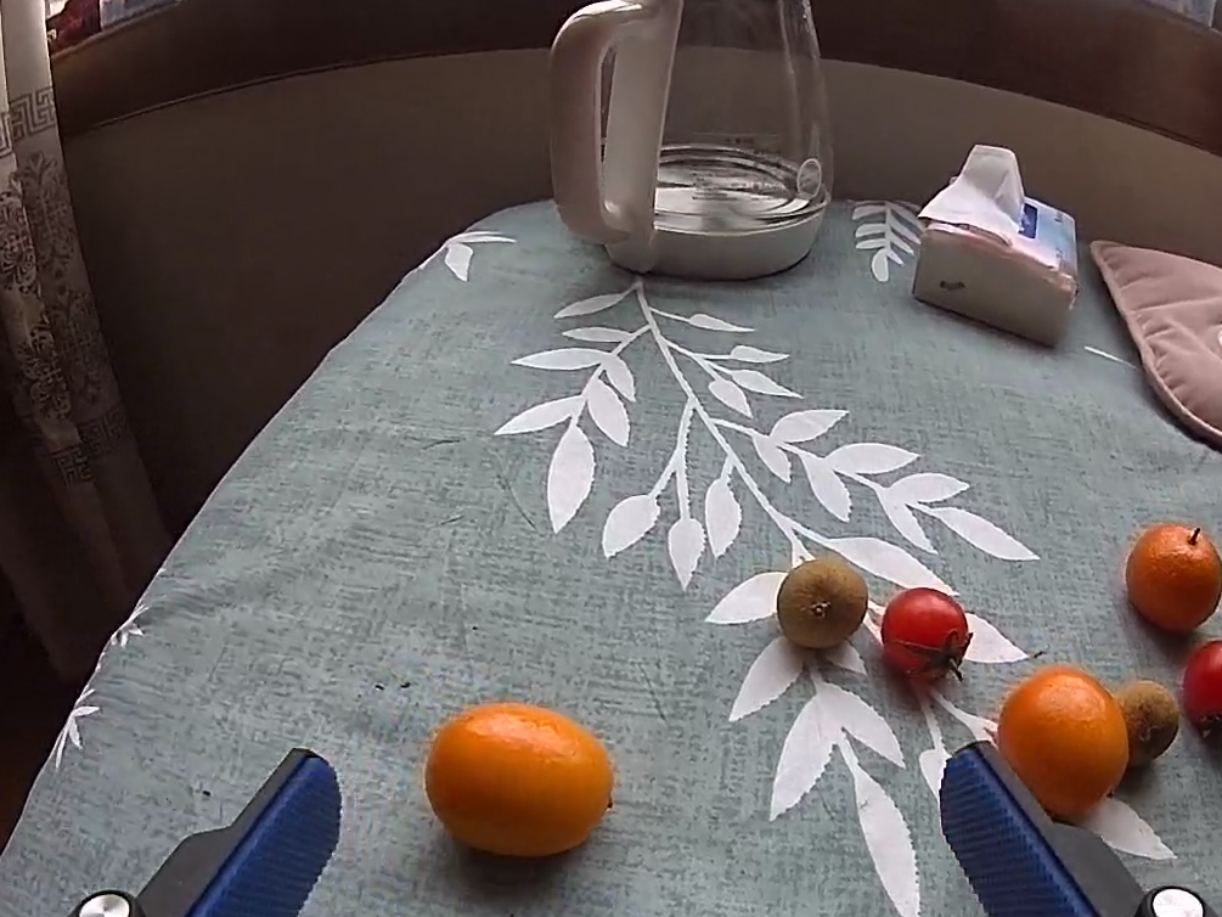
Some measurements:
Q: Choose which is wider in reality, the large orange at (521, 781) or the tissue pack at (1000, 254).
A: the tissue pack
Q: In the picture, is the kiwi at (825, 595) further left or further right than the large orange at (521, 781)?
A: right
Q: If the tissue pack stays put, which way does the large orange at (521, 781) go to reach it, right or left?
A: right
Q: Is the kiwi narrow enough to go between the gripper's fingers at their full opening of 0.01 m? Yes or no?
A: no
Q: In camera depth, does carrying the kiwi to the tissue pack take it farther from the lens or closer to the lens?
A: farther
